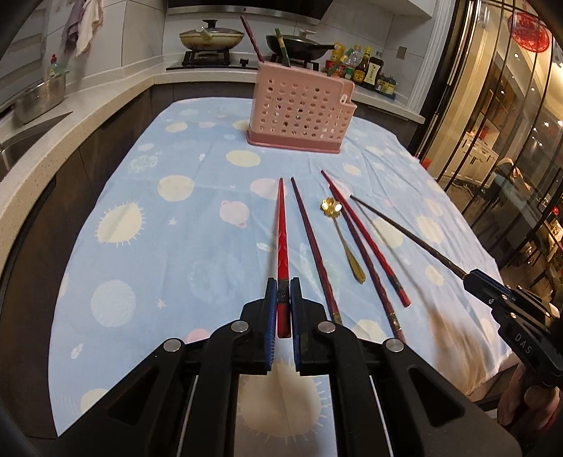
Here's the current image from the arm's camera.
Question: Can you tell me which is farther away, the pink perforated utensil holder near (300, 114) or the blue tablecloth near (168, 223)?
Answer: The pink perforated utensil holder.

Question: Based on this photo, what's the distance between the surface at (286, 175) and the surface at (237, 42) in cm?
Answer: 93.7cm.

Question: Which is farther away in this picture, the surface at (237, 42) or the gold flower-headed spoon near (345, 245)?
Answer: The surface at (237, 42).

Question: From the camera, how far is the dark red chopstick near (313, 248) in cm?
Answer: 22.9cm.

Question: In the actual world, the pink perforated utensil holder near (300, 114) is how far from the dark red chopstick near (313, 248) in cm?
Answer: 23.6cm.

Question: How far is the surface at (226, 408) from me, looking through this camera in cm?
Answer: 3.8cm.

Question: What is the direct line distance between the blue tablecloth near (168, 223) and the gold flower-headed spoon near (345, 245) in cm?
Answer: 19.8cm.

